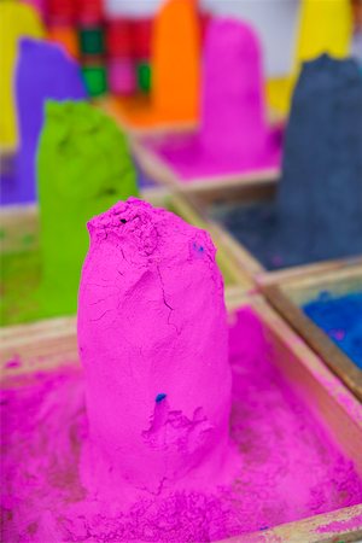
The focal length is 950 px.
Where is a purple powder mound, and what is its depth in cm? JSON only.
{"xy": [33, 97], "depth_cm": 135.3}
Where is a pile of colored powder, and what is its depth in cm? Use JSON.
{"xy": [76, 193], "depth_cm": 110.3}
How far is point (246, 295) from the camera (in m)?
1.115
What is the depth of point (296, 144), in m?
1.248
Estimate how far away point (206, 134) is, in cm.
155.0
